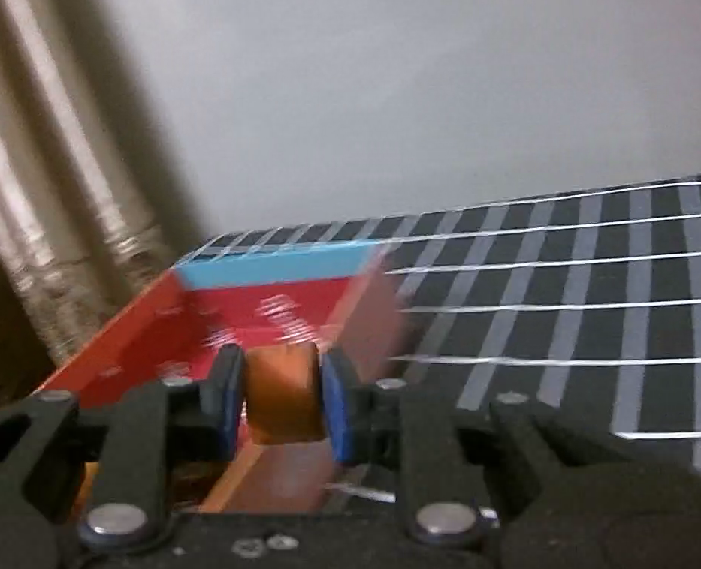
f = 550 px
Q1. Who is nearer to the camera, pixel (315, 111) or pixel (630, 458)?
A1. pixel (630, 458)

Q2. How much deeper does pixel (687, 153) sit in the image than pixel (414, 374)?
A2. 0.079 metres

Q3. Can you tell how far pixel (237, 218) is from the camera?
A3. 0.644 metres

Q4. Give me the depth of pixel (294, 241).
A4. 0.520 metres

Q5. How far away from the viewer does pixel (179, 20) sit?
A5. 0.524 metres

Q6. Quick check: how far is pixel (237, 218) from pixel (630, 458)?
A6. 0.607 metres

